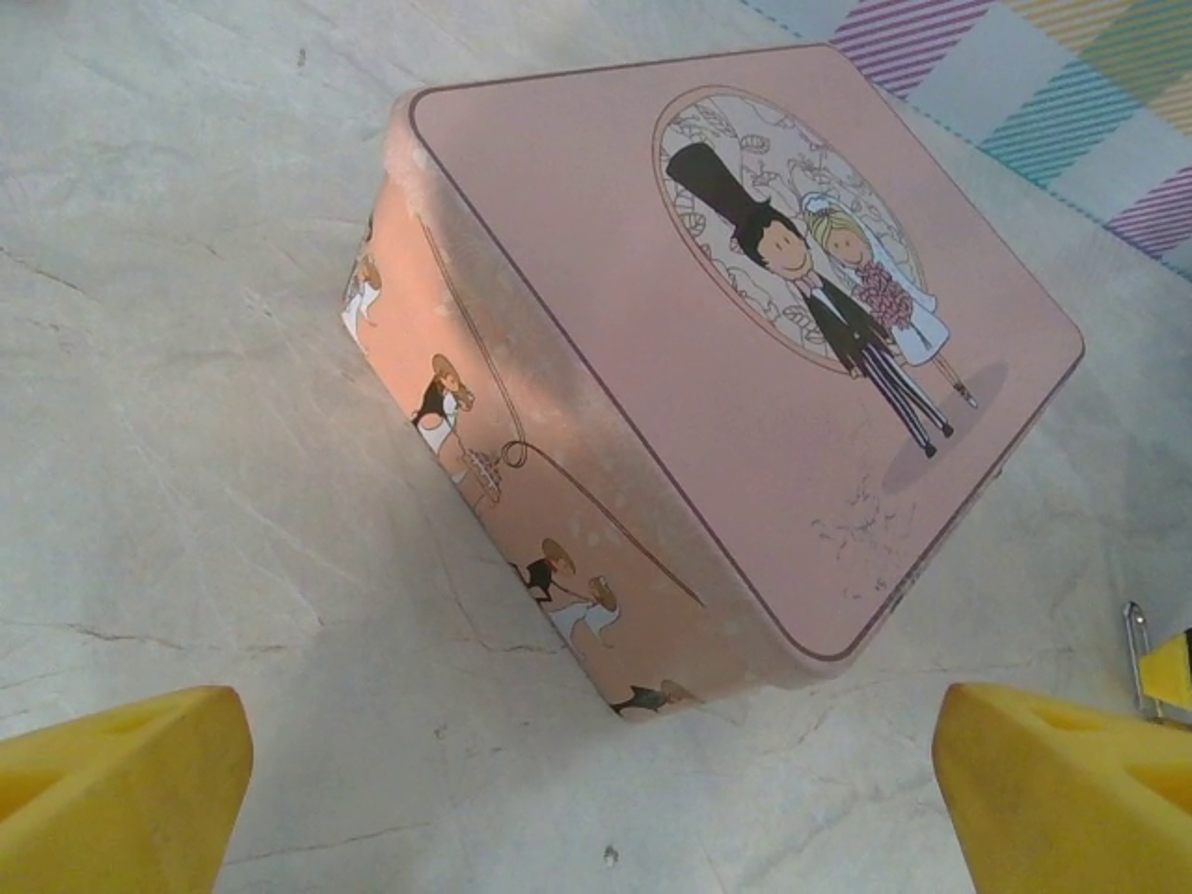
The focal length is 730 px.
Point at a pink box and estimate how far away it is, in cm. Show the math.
Position in the image: (704, 336)
Opposite edges: (527, 78), (900, 597)
Size in pixels = sqrt((900 - 527)**2 + (597 - 78)**2) = 639 px
Actual size ~ 17.4 cm
Depth = focal length * actual size / size in pixels = 730 * 17.4 / 639 = 19.9 cm
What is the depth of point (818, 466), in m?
0.193
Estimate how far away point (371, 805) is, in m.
0.186
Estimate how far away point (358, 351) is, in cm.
24.3
